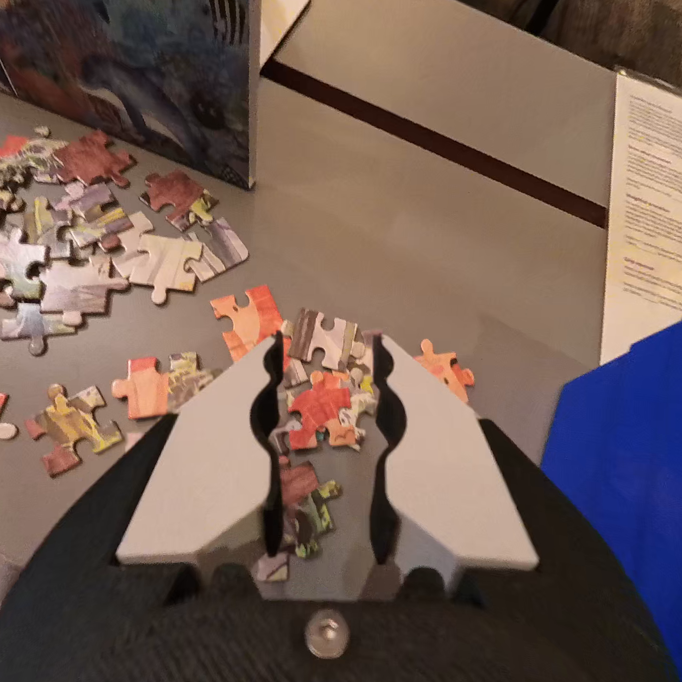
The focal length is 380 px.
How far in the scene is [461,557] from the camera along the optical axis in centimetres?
6.0

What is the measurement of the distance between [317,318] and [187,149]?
12.9cm

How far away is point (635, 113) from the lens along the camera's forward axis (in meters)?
0.340

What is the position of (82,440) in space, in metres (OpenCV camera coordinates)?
(-0.124, 0.049, 0.174)

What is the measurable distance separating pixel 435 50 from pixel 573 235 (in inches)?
7.44

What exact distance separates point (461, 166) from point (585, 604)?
28.9 centimetres

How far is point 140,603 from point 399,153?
294 millimetres

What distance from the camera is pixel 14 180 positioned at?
0.216 metres

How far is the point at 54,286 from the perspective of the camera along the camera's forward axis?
0.198 m

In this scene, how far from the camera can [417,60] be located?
32.2cm

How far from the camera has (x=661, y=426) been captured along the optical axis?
143 mm

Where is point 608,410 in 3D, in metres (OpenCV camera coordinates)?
(0.125, 0.034, 0.179)

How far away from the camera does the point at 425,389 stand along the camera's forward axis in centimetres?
10.2

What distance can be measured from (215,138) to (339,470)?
7.73 inches

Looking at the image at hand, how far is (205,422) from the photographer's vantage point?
8.8 centimetres

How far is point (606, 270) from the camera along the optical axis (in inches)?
10.75

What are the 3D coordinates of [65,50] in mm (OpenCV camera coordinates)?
(-145, -150, 208)
